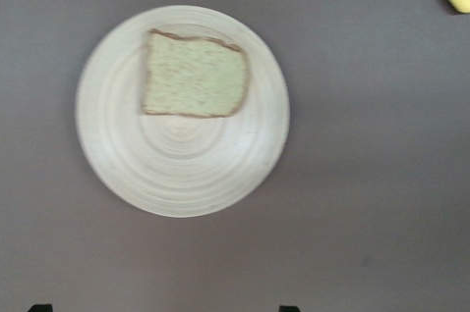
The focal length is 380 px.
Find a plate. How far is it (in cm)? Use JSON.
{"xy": [179, 166], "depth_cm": 59.5}
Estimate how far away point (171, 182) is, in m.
0.596
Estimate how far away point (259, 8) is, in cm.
55.0
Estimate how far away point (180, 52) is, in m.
0.523
